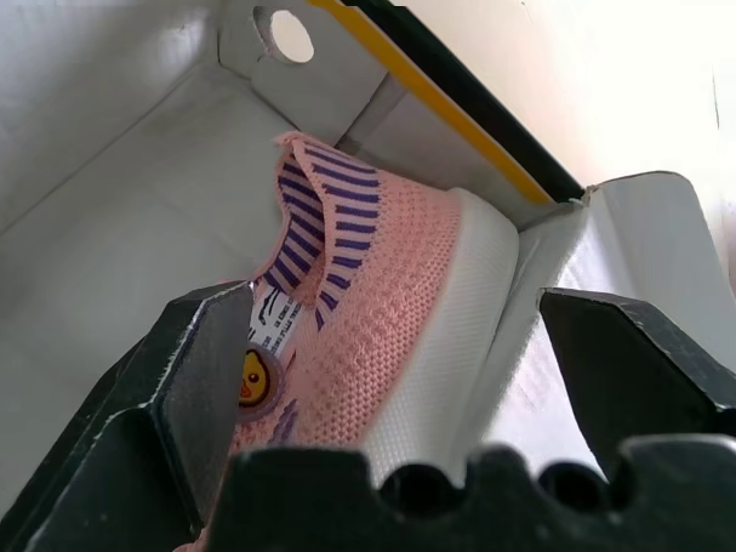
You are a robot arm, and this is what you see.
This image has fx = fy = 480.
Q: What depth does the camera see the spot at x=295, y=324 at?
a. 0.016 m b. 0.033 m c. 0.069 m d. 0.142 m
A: d.
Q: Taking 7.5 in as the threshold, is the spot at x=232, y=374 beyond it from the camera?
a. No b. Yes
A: a.
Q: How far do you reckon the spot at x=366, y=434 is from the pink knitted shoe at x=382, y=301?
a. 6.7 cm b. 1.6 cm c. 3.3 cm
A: c.
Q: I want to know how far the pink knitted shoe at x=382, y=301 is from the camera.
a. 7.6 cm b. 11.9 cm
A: b.
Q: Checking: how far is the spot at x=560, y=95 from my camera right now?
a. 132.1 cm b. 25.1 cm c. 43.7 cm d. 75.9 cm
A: b.
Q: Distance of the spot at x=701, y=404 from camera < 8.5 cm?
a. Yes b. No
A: a.
